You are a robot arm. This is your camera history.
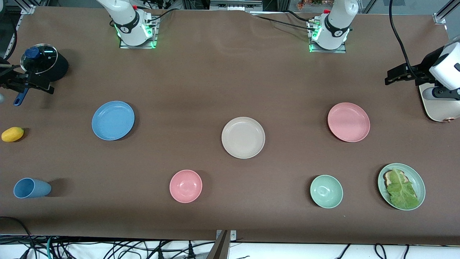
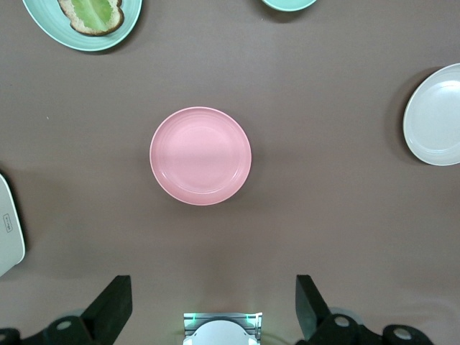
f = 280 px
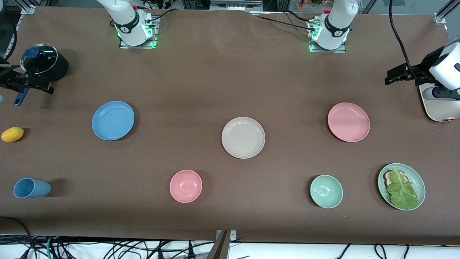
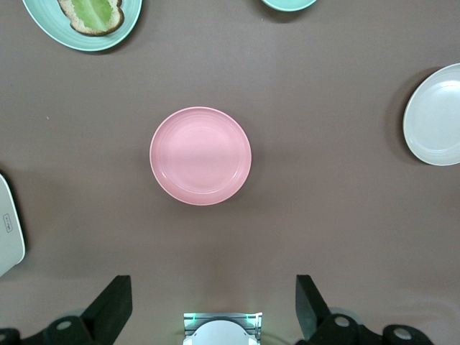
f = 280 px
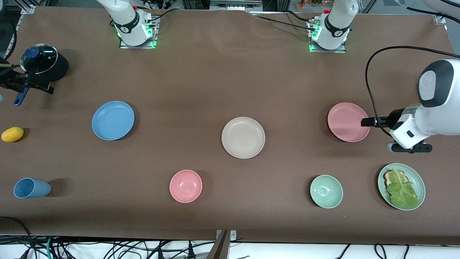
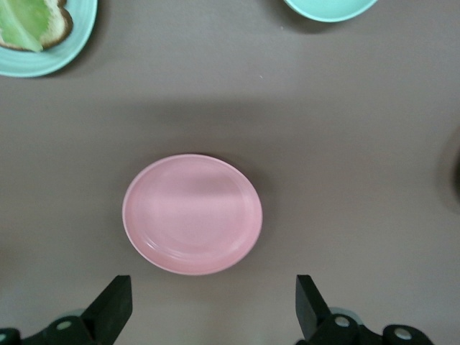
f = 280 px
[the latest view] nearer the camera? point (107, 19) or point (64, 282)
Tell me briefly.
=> Point (107, 19), it seems.
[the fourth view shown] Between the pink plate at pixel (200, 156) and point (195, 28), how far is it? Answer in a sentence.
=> I'd say 23.8 cm.
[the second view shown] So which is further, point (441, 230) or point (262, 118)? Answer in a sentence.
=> Point (441, 230), it's more distant.
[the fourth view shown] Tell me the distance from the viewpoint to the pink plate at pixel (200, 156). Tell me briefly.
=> 56.8 cm from the camera.
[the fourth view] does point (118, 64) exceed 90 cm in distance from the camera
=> no
